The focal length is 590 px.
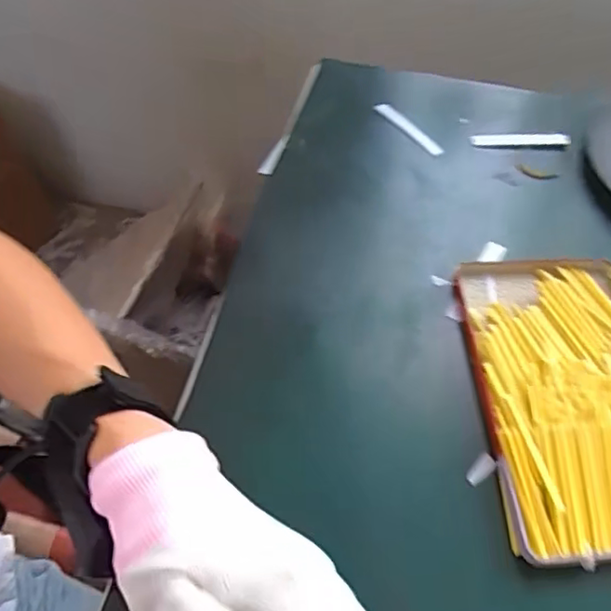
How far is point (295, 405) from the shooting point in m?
0.37

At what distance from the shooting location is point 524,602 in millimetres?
290

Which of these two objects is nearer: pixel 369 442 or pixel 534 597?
pixel 534 597

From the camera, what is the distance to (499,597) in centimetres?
29.3

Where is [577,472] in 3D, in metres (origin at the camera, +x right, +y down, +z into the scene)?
(0.149, 0.092, 0.311)

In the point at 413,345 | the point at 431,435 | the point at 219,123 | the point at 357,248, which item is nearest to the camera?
the point at 431,435

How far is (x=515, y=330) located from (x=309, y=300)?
138 millimetres

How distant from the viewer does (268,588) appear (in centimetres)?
20.8

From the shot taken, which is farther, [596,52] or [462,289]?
[596,52]

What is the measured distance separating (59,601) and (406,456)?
312 millimetres

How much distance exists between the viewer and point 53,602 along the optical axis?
46.6cm

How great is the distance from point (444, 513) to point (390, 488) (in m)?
0.03

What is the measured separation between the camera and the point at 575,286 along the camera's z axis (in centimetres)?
40.0

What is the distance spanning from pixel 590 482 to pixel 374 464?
0.394 feet

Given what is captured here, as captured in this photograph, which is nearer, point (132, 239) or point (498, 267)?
point (498, 267)

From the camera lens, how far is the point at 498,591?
0.966ft

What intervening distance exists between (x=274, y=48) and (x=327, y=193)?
17.18 inches

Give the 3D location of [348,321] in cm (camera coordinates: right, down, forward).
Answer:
(3.0, 1.1, 39.6)

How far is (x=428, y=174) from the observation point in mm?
479

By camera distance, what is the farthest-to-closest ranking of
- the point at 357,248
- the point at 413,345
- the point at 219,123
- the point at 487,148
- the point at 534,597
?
the point at 219,123 > the point at 487,148 > the point at 357,248 > the point at 413,345 > the point at 534,597

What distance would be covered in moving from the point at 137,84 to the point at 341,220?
711 millimetres

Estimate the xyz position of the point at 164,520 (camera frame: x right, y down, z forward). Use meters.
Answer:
(-0.055, 0.085, 0.237)

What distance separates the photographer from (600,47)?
89.5cm
